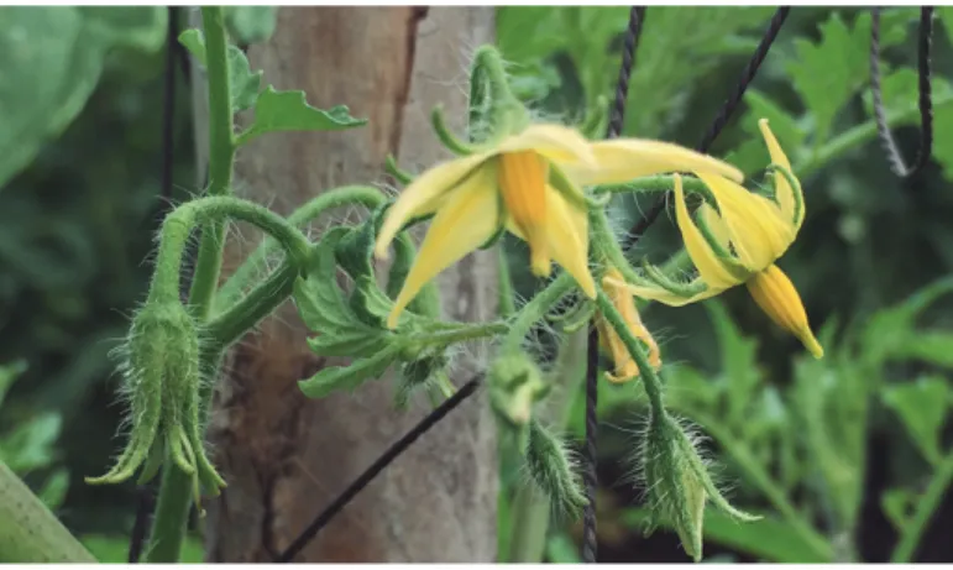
Query: Relative to the camera, is the yellow tomato flower at (525, 198) farther off than the thick green stalk at (205, 278)?
Result: no
Query: Relative to the camera, is the spot at pixel (413, 57) farther off than the yellow petal at (644, 161)?
Result: yes
Query: Relative to the camera, is the green flower bud at (163, 398) farther off than the spot at pixel (387, 80)?
Result: no
Query: Need depth of the spot at pixel (574, 192) from the camera. Answer in centimetres. Digits only.
Result: 14.6
Query: For this image, is the spot at pixel (350, 336) less than 7.7 centimetres away from the camera?
Result: no
Query: If you stretched a string from the yellow petal at (644, 161) straight to the yellow tomato flower at (525, 198), how long would it be (centimetres)? Digits only.
Result: 1.1
